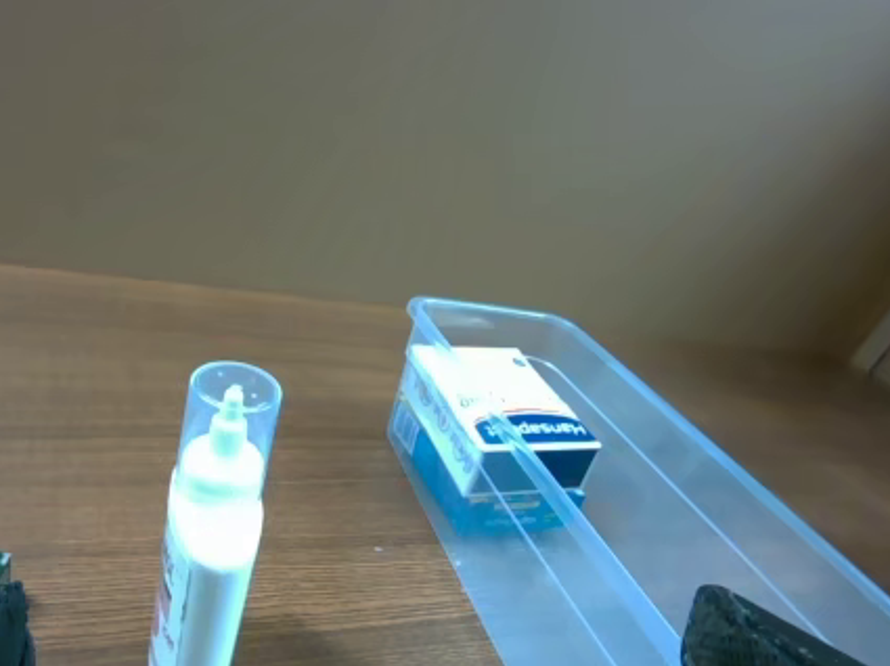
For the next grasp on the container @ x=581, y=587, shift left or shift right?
The container @ x=581, y=587? right.
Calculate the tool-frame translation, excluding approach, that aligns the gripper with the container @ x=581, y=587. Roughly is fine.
It's 9 centimeters right and 12 centimeters down.
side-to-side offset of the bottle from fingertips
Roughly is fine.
Close to 5 centimeters left.
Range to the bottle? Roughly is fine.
About 21 centimeters.
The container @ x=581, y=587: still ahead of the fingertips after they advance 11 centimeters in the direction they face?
yep
